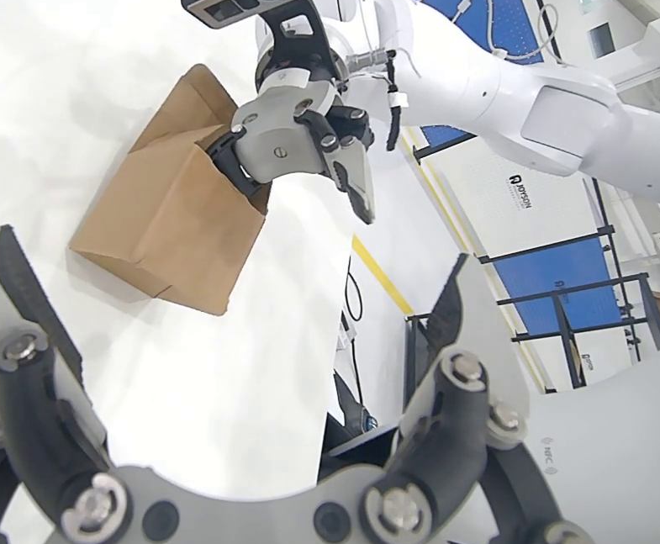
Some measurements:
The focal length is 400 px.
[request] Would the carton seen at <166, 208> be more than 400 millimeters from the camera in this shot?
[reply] No
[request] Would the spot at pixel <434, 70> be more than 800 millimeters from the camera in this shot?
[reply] No
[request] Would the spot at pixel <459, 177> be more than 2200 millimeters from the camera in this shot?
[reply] Yes
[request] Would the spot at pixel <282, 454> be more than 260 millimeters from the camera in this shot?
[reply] Yes
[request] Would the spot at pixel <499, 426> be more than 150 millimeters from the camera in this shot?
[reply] No
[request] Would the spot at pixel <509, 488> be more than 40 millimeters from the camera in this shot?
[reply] Yes
